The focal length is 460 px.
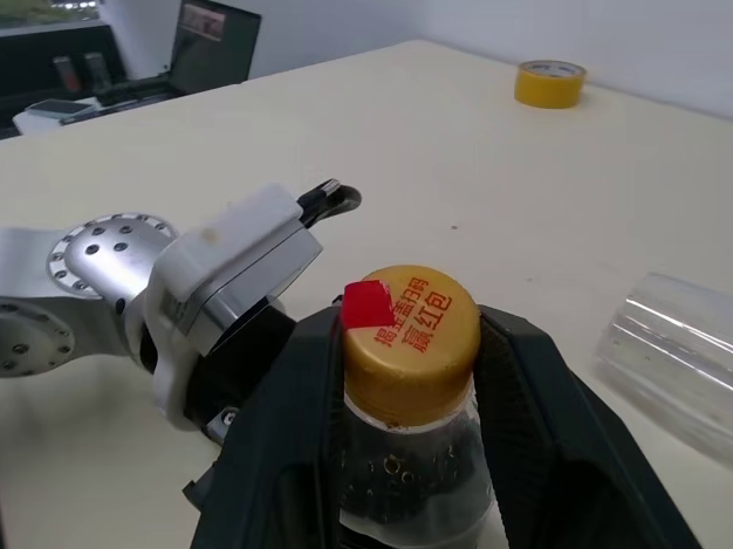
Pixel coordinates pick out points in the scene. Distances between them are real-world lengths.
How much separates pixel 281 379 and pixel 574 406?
0.043 meters

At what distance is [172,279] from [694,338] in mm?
242

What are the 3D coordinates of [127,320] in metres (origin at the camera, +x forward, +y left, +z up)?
(0.189, 0.100, -0.019)

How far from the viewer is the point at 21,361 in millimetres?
199

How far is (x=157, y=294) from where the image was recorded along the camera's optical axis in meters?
0.132

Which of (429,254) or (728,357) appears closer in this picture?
(728,357)

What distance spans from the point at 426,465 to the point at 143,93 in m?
1.090

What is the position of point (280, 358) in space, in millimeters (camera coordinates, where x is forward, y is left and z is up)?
(75, 14, -14)

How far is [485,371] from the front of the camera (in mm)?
88

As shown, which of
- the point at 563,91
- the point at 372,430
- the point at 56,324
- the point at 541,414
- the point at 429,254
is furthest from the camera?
the point at 563,91

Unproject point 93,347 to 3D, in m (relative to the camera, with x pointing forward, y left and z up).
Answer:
(0.212, 0.128, -0.034)

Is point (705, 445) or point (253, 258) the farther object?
point (705, 445)

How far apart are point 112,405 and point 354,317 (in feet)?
0.752

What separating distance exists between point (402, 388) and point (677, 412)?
22.9 cm

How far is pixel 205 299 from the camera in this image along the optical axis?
4.84 inches

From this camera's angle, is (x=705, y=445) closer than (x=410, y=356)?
No

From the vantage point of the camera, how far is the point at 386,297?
0.093 meters

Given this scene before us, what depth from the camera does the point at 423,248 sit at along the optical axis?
0.378 m

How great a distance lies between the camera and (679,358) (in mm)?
234

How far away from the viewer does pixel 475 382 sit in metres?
0.095

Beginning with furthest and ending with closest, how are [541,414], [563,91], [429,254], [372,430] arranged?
[563,91], [429,254], [372,430], [541,414]

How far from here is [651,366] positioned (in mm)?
245

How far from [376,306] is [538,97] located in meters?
0.617
